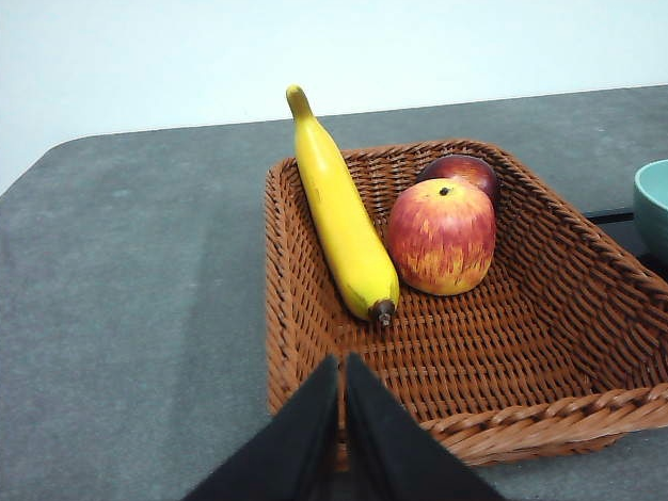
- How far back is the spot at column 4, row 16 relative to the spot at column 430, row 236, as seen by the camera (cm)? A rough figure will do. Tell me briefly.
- Roughly 29 cm.
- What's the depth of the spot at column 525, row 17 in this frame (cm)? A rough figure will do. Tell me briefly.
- Maybe 67 cm.
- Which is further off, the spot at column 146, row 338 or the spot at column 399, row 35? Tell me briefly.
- Probably the spot at column 399, row 35.
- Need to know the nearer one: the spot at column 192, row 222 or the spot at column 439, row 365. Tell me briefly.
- The spot at column 439, row 365, it seems.
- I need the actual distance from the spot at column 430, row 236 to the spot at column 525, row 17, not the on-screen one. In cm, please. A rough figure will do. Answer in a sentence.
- I'd say 53 cm.
